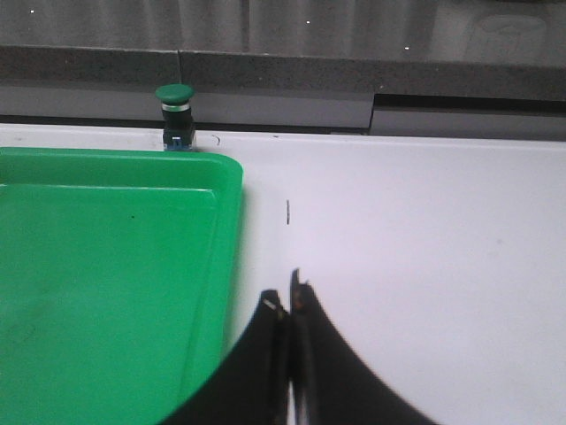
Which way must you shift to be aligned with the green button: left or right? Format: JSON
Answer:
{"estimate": "left"}
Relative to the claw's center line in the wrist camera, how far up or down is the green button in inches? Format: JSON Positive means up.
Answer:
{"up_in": 0.8}
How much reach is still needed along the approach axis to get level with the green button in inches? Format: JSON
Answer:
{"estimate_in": 13.5}
